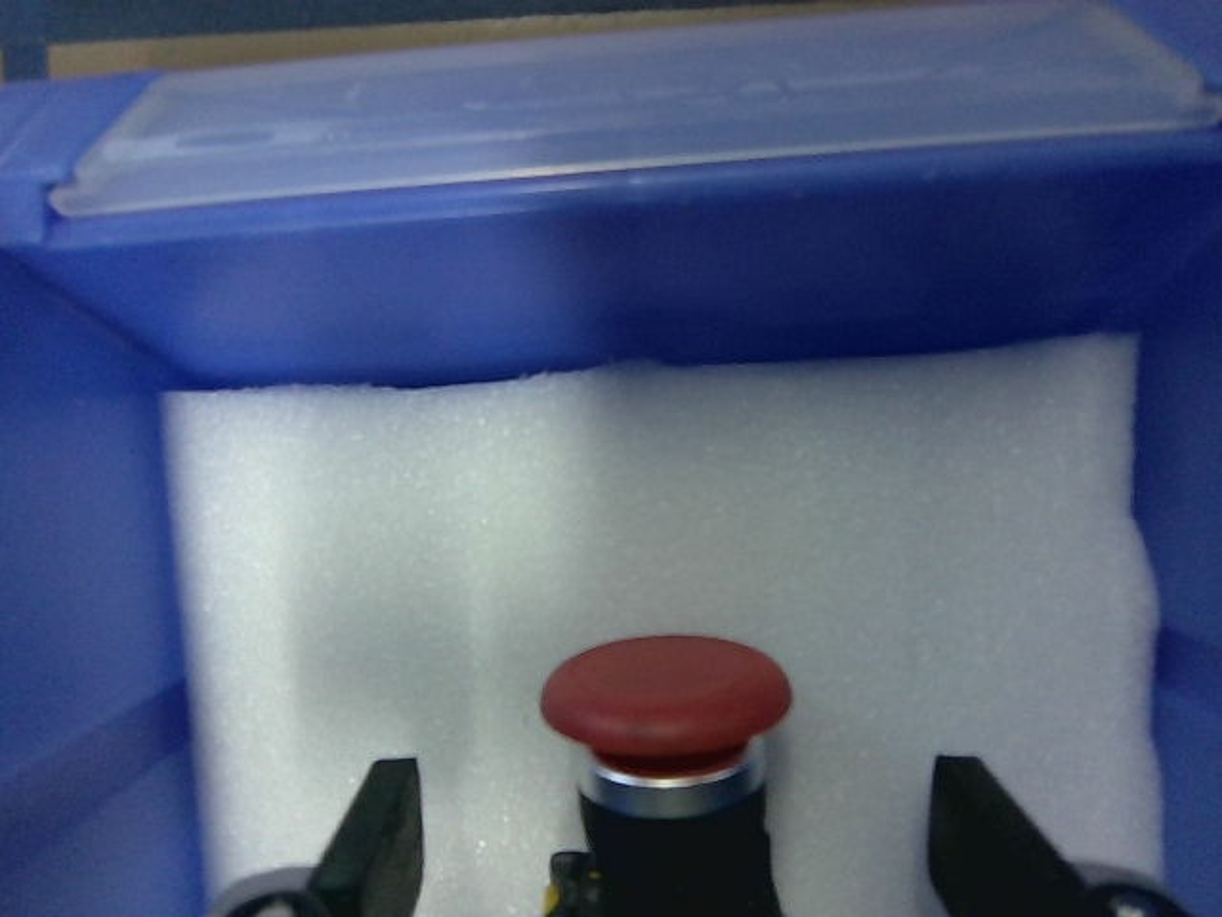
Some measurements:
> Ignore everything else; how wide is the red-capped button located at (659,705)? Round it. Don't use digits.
Four centimetres
